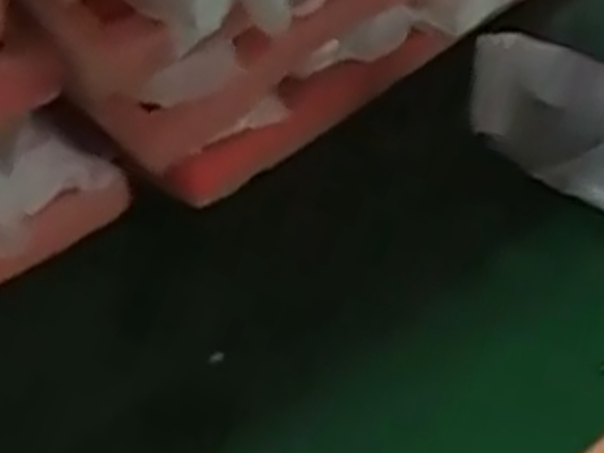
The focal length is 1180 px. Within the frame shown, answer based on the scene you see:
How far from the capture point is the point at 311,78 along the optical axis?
0.721 m

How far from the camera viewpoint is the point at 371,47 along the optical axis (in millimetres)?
729

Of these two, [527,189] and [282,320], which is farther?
[282,320]

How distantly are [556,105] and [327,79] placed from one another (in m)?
0.141

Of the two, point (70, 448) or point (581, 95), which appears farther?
point (70, 448)

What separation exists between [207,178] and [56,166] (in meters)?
0.084

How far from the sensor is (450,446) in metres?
0.723

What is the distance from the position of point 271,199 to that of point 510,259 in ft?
0.521

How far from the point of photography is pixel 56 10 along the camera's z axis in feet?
1.851

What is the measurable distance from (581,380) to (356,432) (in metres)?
0.153

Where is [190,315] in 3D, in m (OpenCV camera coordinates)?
(-0.069, 0.055, 0.747)

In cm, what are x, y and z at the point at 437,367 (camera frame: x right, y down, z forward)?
(8.3, 8.7, 72.5)

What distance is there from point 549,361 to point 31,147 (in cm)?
31.4

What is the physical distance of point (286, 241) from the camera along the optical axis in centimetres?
75.3

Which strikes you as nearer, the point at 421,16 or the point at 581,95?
the point at 581,95

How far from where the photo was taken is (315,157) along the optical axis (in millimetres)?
738

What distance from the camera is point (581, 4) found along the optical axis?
0.840 meters

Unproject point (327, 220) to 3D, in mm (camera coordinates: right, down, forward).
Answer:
(16, -4, 751)

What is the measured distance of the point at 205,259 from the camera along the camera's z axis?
741 mm

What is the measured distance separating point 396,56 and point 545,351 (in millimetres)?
205

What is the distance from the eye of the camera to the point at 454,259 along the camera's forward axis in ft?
2.332
